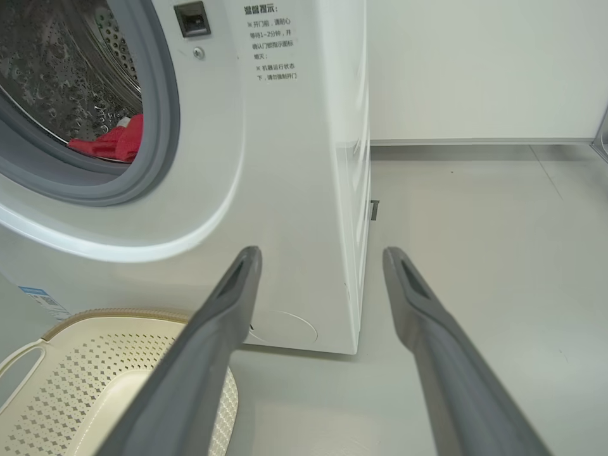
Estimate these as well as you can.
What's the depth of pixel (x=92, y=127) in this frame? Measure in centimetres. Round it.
About 56cm.
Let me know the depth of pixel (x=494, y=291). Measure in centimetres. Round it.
That's 53cm.
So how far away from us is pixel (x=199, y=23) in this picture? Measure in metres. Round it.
0.22m or so.
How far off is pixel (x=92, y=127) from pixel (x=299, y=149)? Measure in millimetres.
Around 491mm.
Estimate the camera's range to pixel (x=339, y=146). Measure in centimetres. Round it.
The camera is 26cm from pixel (x=339, y=146).
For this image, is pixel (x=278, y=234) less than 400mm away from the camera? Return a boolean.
True
